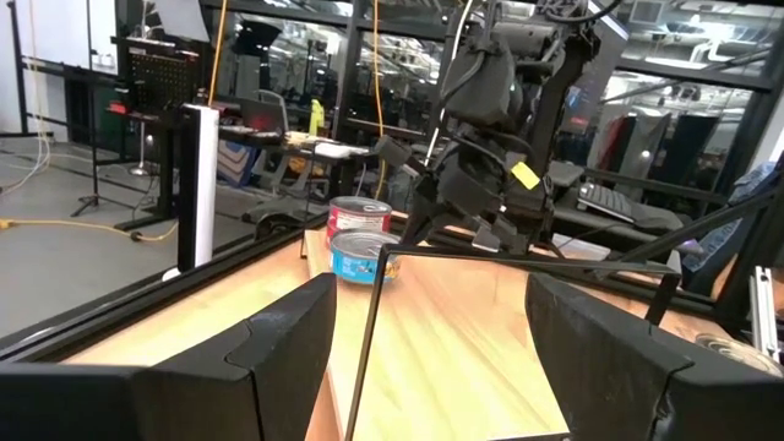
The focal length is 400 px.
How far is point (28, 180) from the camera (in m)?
3.12
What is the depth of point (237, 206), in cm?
343.4
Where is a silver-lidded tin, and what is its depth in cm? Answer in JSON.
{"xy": [355, 245], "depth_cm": 45.8}
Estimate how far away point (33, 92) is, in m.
3.77
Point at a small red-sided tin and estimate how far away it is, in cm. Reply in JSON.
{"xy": [358, 213], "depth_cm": 51.2}
